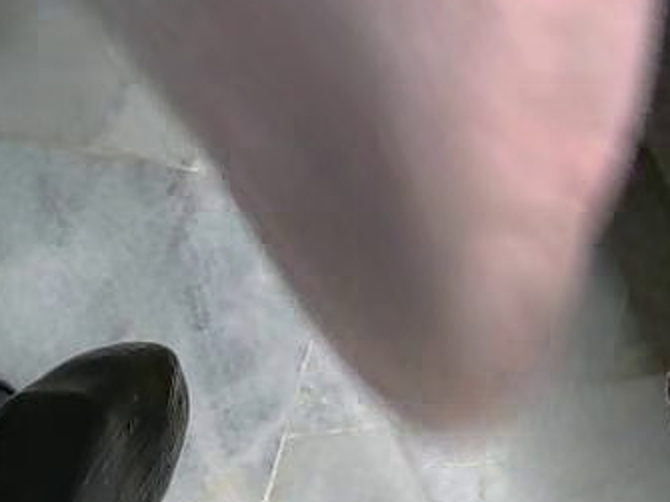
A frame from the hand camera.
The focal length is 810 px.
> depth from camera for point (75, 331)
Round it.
The range from the camera to point (75, 331) is 24 inches.
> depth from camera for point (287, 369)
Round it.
The range from the camera to point (287, 369) is 25 inches.
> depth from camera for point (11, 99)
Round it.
The range from the camera to point (11, 99) is 23 inches.
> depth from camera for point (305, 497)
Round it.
The range from the camera to point (305, 497) is 26 inches.
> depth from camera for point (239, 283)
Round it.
The range from the camera to point (239, 283) is 25 inches.
